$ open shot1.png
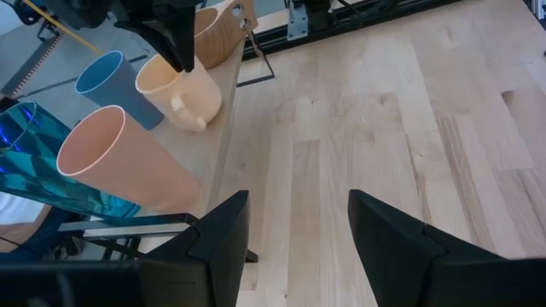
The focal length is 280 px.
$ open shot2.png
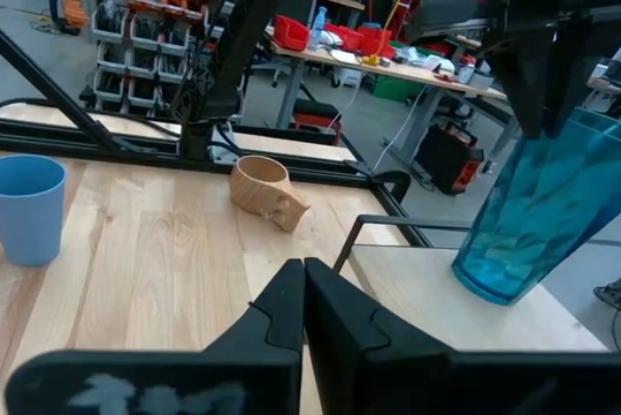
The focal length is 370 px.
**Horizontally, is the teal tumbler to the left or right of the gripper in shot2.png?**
right

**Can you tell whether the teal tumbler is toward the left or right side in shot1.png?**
left

